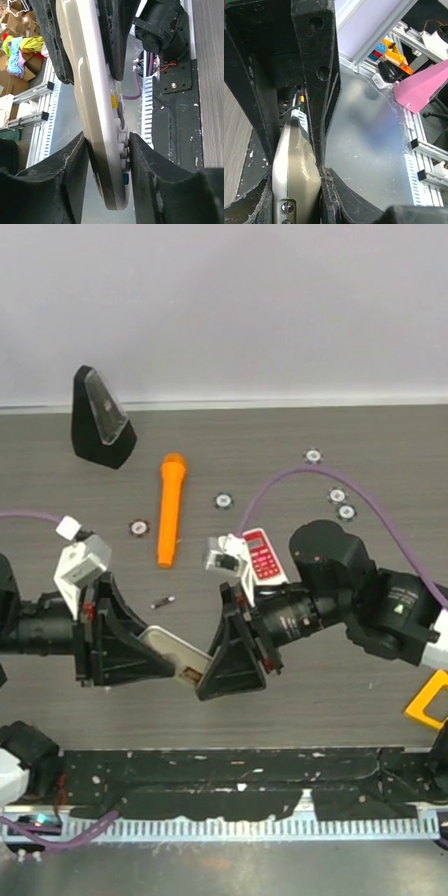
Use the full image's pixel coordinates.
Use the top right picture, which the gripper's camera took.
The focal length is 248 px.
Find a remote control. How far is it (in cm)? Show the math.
Location: (293, 154)
Edges: (272, 183), (320, 185)
Apparent size = sqrt((320 - 272)^2 + (185 - 183)^2) = 48 px
Real size: about 2.1 cm
Depth = focal length * real size / apparent size = 248 * 2.1 / 48 = 10.9 cm
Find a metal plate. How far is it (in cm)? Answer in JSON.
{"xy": [361, 143], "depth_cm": 68.8}
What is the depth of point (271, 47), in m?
0.167
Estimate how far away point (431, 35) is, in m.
1.339
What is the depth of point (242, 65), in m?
0.152
